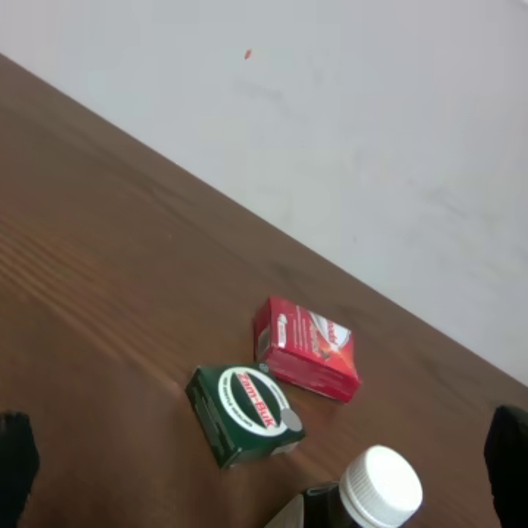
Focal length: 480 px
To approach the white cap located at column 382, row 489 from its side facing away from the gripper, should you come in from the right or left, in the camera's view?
Right.
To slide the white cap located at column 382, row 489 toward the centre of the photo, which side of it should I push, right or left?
Right.
